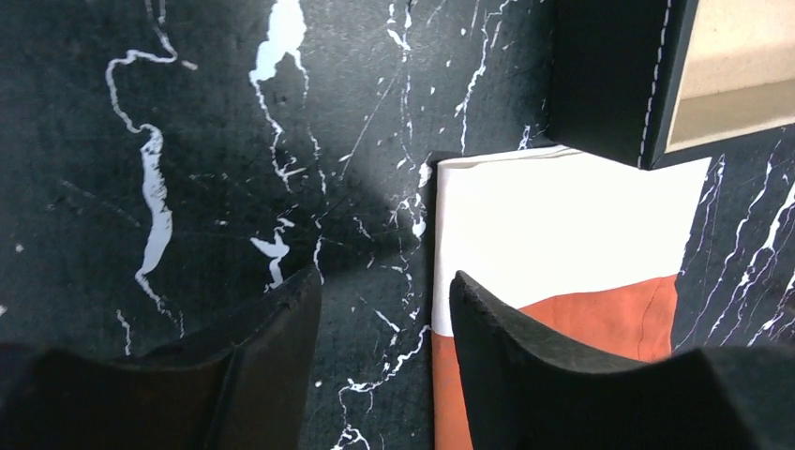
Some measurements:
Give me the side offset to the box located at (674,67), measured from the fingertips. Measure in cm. 8.4 cm to the right.
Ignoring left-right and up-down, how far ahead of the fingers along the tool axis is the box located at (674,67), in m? The box located at (674,67) is 0.026 m ahead.
